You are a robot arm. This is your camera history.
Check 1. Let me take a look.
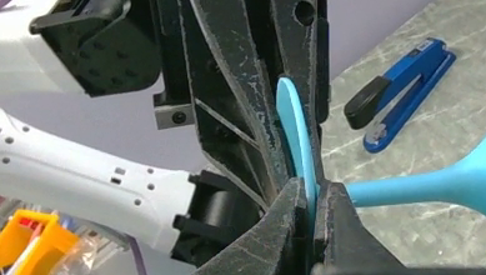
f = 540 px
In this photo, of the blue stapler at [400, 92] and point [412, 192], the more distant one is the blue stapler at [400, 92].
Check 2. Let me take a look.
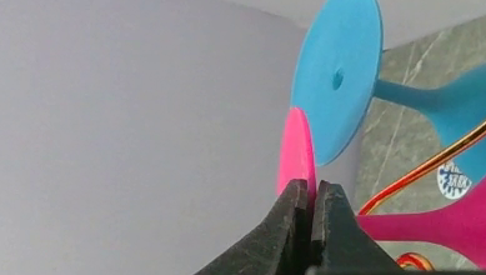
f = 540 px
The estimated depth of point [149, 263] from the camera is 0.793 m.
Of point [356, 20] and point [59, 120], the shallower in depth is point [356, 20].
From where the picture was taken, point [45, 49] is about 0.774 m away.
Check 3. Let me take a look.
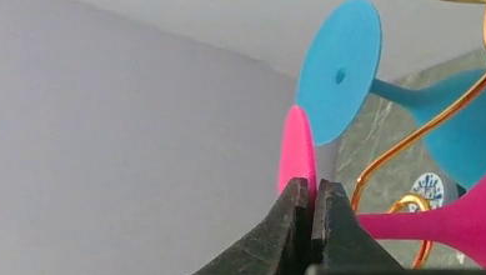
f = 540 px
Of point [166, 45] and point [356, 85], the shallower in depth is point [356, 85].
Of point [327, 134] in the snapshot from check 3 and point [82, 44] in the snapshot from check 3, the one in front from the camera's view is point [327, 134] in the snapshot from check 3.
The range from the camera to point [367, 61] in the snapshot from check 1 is 0.731 m.
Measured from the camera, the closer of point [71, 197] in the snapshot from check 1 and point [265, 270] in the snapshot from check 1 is point [265, 270] in the snapshot from check 1.
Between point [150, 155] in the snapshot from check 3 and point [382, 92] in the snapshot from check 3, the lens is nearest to point [382, 92] in the snapshot from check 3.
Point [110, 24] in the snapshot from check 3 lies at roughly 0.857 m from the camera.
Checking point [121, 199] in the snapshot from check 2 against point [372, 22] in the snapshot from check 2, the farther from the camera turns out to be point [121, 199] in the snapshot from check 2.
